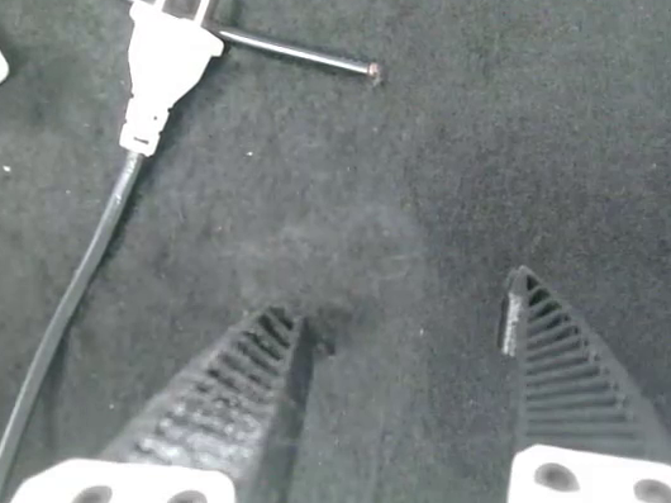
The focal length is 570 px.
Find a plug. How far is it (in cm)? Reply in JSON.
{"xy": [171, 50], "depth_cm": 16.1}
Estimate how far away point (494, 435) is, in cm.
15.4
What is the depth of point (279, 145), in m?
0.17
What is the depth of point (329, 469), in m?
0.16
